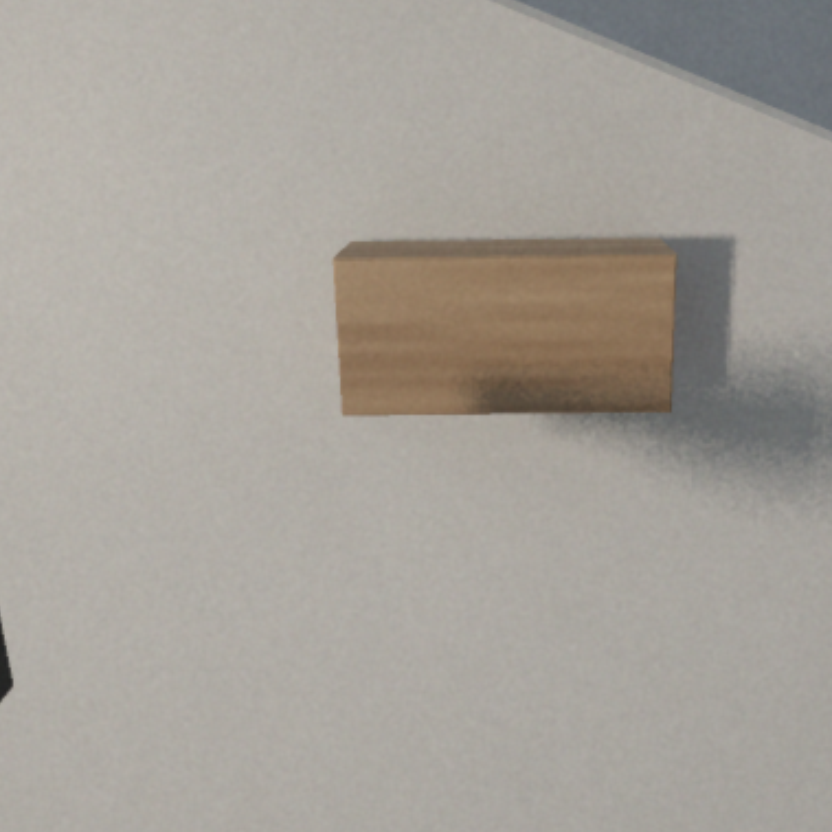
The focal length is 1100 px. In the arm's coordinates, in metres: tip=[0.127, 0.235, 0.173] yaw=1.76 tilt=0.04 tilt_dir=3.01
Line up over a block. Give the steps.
Block: pixel (506, 325)
Where the gripper would land: (467, 401)
Offset right in the picture ≈ 0.007 m
Offset up in the picture ≈ 0.015 m
Picture right, in the arm's axes = (cos(yaw), sin(yaw)) = (cos(1.76), sin(1.76)) = (-0.188, 0.982)
Picture up, in the arm's axes = (-sin(yaw), cos(yaw)) = (-0.982, -0.188)
Move = offset right × picture right + offset up × picture up = 0.007 × (-0.188, 0.982) + 0.015 × (-0.982, -0.188) = (-0.016, 0.004) m
New position = tip + move = (0.127, 0.235) + (-0.016, 0.004) = (0.111, 0.239) m
Distance to move = √((-0.016)² + 0.004²) = 0.016 m
Lined up already (within 0.02 m)? 0.016 < 0.02, so yes
